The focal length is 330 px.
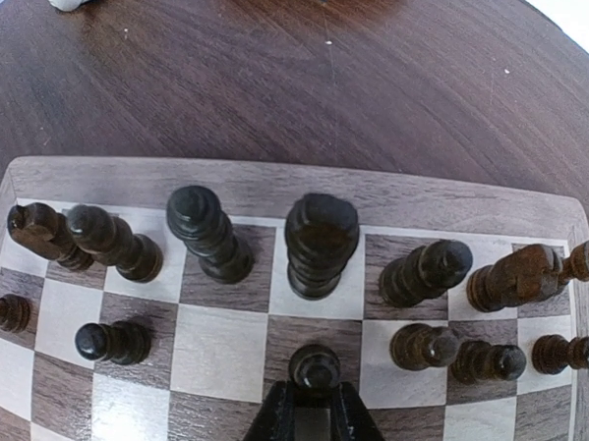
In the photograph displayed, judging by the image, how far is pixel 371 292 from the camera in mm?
107

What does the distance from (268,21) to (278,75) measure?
0.053m

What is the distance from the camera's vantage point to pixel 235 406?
94mm

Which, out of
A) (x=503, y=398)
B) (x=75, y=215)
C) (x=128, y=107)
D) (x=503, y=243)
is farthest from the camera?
(x=128, y=107)

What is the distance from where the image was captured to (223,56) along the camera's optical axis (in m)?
0.177

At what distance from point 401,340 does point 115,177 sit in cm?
12.2

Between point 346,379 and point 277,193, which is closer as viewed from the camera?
point 346,379

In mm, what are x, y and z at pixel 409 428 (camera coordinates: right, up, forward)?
(37, -69, 90)

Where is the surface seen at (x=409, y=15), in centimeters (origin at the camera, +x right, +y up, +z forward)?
(8.0, 14.5, 19.5)

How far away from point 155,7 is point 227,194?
0.615 feet

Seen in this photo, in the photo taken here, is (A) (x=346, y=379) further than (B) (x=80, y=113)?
No

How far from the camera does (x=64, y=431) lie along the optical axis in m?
0.087

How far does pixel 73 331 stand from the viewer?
10.1 centimetres

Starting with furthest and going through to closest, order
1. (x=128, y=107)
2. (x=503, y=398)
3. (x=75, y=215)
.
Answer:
(x=128, y=107)
(x=503, y=398)
(x=75, y=215)

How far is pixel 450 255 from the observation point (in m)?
0.069

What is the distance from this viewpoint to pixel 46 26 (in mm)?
204

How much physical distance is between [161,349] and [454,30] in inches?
10.01

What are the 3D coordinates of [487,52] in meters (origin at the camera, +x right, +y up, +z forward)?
(0.133, 0.118, 0.185)

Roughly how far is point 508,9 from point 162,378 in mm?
353

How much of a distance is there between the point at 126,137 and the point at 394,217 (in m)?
0.138

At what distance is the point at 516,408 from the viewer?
9.0 cm

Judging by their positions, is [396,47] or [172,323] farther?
[396,47]

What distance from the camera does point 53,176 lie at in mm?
123
